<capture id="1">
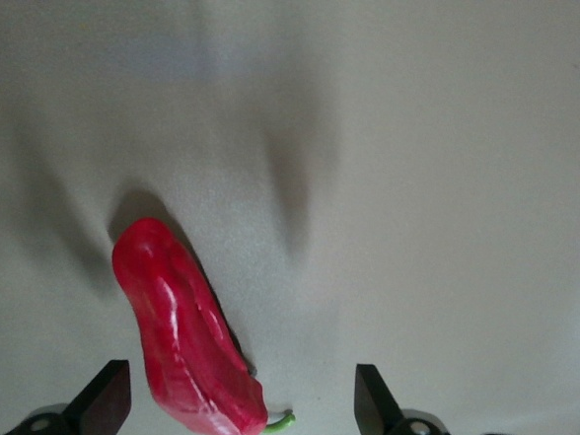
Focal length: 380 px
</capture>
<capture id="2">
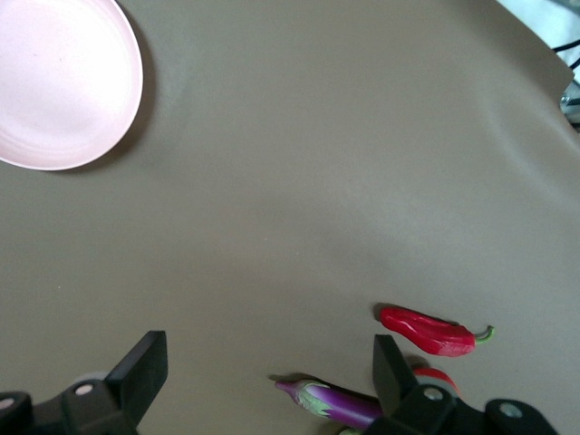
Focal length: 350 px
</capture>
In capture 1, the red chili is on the left.
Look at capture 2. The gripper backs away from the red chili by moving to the left.
